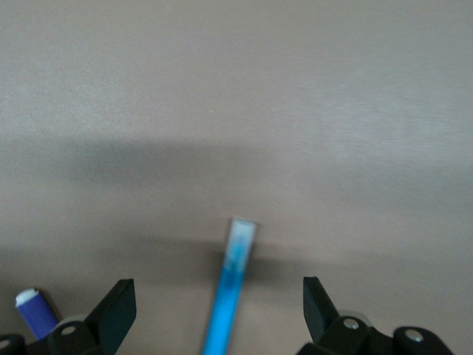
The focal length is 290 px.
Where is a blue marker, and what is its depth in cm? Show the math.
Position in the image: (230, 288)
Endpoints: (217, 286), (240, 291)
Apparent size = √((240 − 217)² + (291 − 286)²) = 24 px
Real size ≈ 1.7 cm
Depth = focal length × real size / apparent size = 290 × 1.7 / 24 = 20.5 cm
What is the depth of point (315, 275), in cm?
20.8
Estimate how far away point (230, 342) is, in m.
0.219
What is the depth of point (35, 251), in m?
0.218
